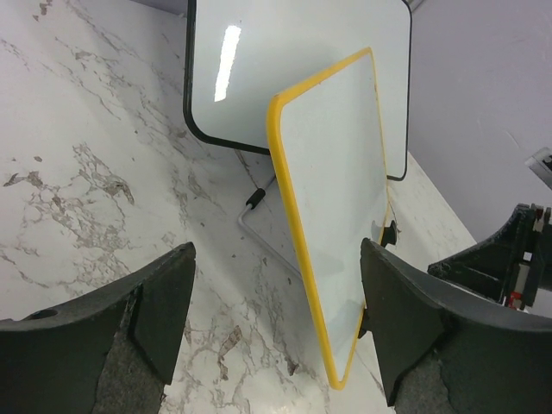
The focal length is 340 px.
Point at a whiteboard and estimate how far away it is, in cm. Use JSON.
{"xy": [323, 122], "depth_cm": 22.9}
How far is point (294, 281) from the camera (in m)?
0.319
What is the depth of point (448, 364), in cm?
6.9
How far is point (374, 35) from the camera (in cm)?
48.5
